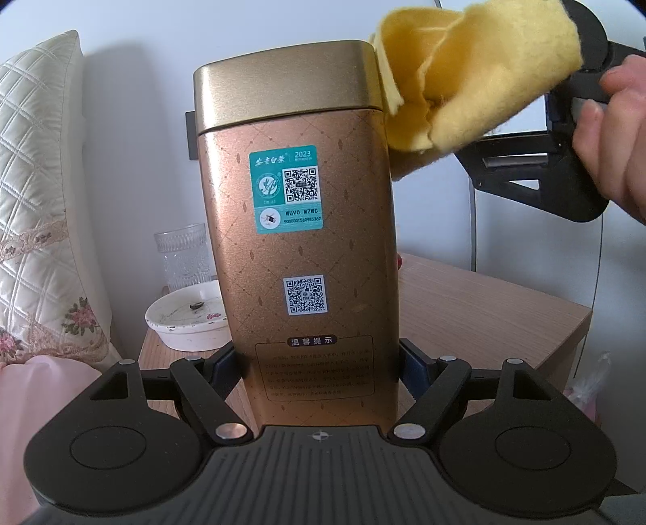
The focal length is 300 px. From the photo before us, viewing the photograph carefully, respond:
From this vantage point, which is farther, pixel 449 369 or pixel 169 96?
pixel 169 96

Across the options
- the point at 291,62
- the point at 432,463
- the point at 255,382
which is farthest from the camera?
the point at 255,382

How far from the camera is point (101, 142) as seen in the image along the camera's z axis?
2.106ft

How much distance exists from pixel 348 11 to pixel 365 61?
0.996m

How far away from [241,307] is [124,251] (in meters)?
0.835

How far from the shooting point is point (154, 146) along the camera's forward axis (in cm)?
70.2

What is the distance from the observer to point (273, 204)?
96 mm

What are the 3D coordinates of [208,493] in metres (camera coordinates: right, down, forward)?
(-0.020, 0.040, 0.040)

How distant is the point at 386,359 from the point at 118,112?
3.122ft

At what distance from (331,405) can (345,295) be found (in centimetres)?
4.8

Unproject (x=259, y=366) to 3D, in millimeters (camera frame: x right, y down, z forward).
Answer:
(-25, 38, 111)

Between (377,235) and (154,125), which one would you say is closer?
(377,235)

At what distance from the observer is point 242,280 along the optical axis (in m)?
0.103

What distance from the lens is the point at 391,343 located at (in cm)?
10.9

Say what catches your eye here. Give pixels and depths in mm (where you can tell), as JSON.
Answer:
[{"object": "dish", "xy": [186, 323]}, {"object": "glass", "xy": [184, 255]}, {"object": "table", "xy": [485, 307]}, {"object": "tin", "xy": [303, 226], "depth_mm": 98}, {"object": "cloth", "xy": [477, 73]}, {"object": "pillow", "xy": [36, 202]}]

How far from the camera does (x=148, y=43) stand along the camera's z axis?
606mm

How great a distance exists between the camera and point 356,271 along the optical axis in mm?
101

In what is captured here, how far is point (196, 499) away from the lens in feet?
0.124
